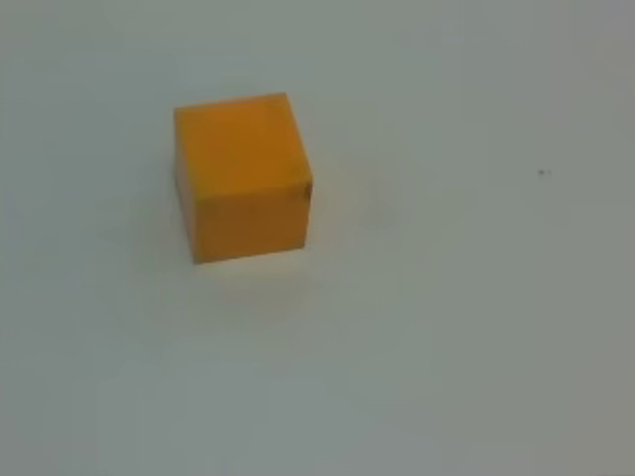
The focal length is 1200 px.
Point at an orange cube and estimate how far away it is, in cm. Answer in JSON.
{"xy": [243, 176], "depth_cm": 40.3}
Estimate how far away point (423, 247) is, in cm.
43.3
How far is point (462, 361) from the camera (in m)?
0.405
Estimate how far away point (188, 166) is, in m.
0.406
